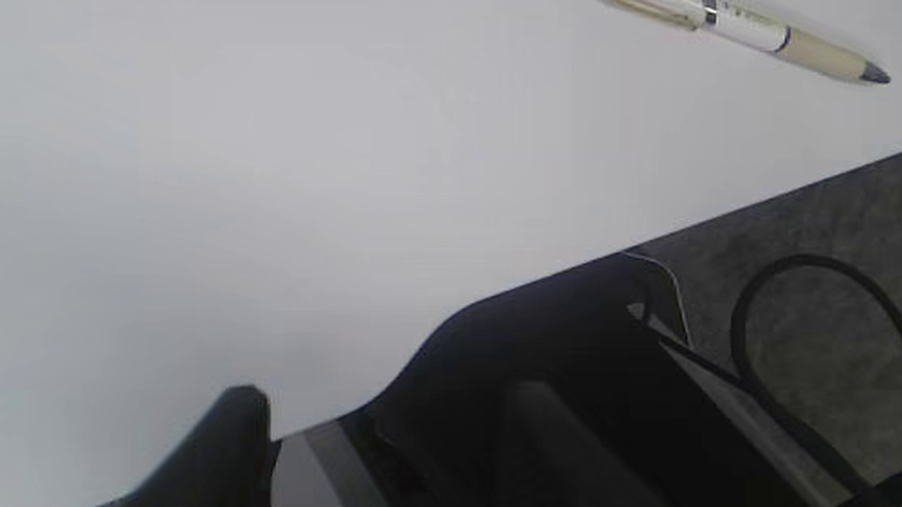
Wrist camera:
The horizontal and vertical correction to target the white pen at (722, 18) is 5 inches to the right and 1 inch up.
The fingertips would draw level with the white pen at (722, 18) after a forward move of 10 inches.
